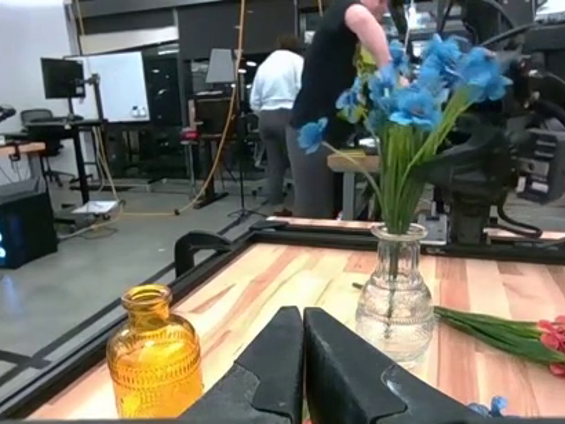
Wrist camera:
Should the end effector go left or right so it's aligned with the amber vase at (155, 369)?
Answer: left
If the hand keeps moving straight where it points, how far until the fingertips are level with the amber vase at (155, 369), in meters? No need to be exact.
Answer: about 0.15 m
